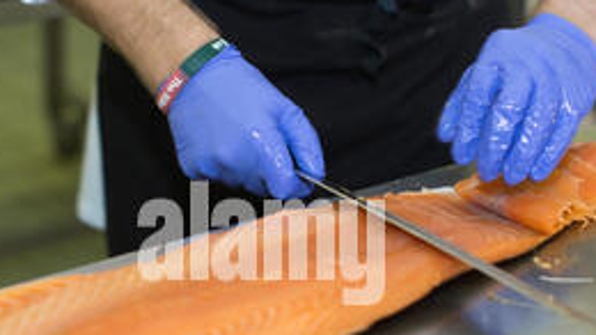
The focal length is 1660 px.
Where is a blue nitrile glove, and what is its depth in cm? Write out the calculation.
Pixel: (523, 99)
Opposite edges: (471, 161), (581, 30)
Size in pixels = sqrt((581 - 471)^2 + (161 - 30)^2) = 171 px
Physical size: about 13.5 cm
Depth = focal length * physical size / size in pixels = 1660 * 13.5 / 171 = 131.1 cm
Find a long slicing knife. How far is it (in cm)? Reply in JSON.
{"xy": [480, 267], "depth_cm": 123.5}
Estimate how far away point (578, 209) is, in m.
1.334
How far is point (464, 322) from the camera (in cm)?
123.1
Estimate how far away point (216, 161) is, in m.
1.316
